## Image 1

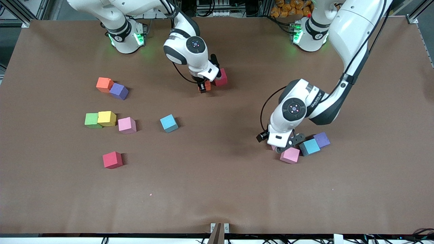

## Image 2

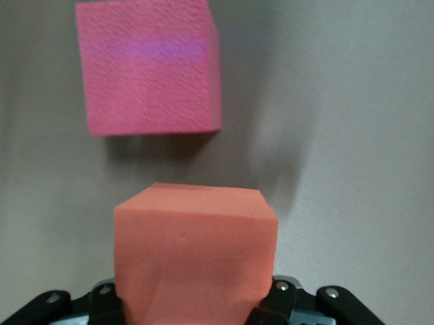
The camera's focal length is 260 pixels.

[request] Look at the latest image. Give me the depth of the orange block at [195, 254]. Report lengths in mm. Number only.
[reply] 96
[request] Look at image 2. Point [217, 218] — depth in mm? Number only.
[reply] 94
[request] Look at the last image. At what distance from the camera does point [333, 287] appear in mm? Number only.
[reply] 110
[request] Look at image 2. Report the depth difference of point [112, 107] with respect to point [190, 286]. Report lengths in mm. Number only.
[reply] 24
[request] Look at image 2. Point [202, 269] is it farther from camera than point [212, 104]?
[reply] Nope
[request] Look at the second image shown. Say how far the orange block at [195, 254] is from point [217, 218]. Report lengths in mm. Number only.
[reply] 16
